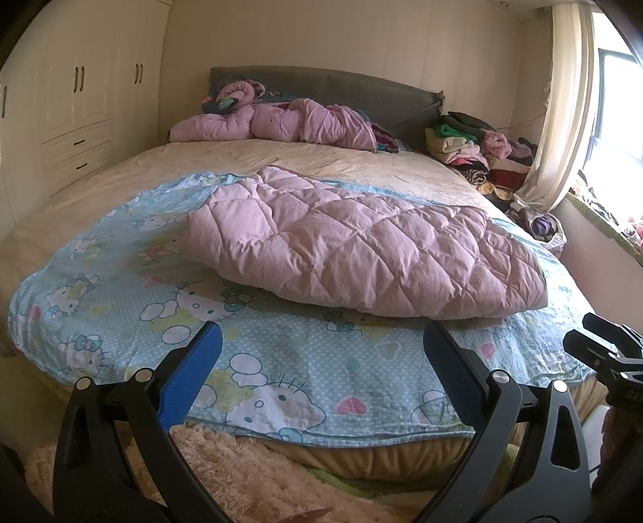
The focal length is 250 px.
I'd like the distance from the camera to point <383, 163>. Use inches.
around 47.0 inches
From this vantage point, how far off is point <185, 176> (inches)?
around 28.4 inches
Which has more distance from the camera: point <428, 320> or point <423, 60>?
point <423, 60>
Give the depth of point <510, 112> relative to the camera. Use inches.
around 69.5 inches
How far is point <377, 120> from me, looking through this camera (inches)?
around 72.3 inches
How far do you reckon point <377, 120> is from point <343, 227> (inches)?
around 76.5 inches
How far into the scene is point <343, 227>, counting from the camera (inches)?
around 11.8 inches
